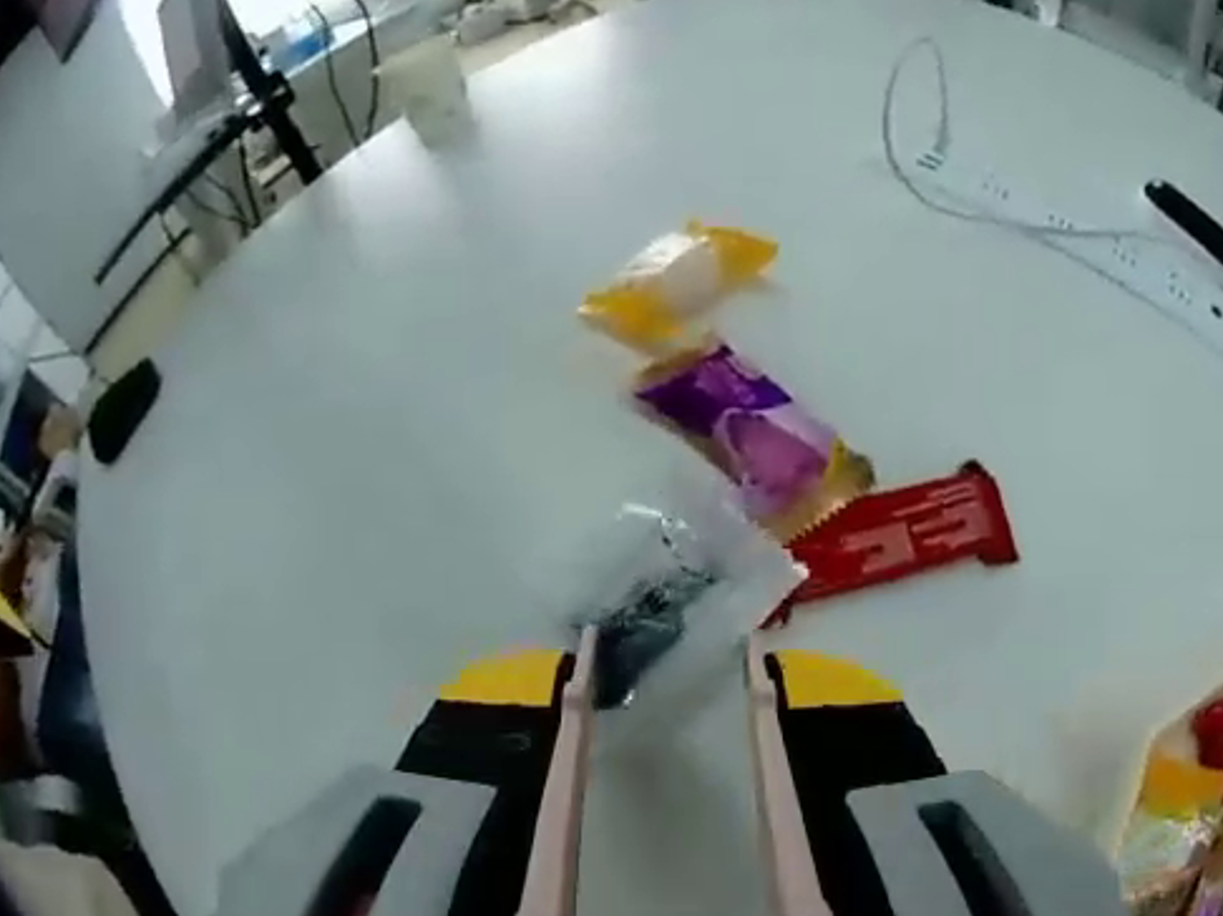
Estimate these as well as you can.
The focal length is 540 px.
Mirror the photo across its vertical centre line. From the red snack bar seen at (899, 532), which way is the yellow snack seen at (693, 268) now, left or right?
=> right
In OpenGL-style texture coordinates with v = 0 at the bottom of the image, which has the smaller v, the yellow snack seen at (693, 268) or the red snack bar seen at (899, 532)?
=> the red snack bar
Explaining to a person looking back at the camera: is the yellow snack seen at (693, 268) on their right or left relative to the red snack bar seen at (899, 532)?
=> right
